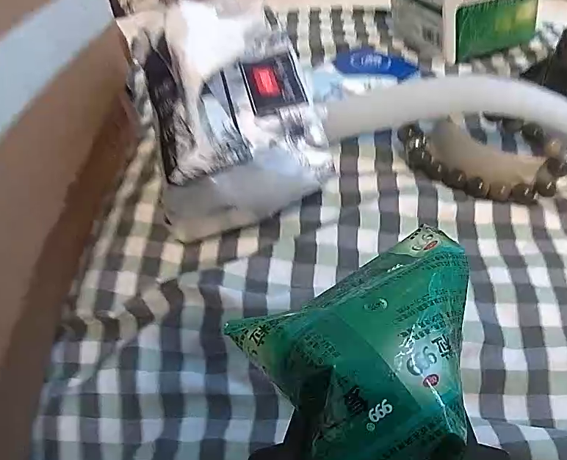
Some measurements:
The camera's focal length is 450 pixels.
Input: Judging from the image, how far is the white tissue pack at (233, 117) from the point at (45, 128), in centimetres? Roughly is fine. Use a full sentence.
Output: The distance of the white tissue pack at (233, 117) from the point at (45, 128) is about 8 centimetres.
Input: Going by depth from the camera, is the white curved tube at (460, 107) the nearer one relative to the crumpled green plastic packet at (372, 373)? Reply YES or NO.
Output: NO
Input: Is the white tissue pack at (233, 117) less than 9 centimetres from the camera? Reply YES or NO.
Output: NO
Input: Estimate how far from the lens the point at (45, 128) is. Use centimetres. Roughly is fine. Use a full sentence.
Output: From where the picture was taken, the point at (45, 128) is about 17 centimetres away.
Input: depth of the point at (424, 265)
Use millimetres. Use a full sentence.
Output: The distance from the camera to the point at (424, 265) is 105 millimetres.
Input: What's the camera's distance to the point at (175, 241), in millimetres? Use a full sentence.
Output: From the viewpoint of this photo, the point at (175, 241) is 213 millimetres away.
